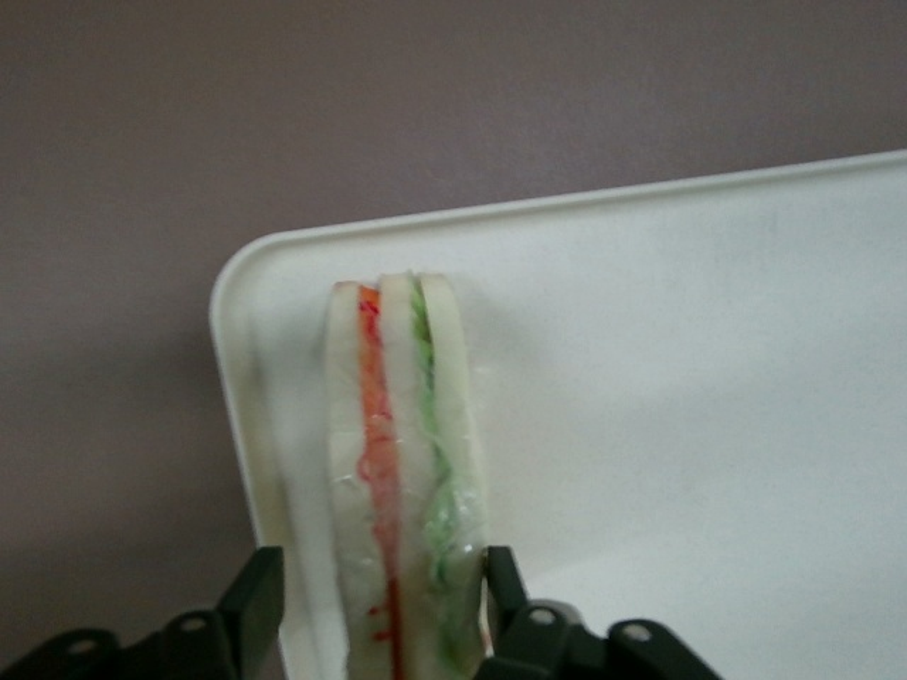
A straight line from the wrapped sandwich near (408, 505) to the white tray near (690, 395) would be 15.3 cm long.
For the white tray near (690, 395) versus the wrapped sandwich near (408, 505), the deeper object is the white tray.
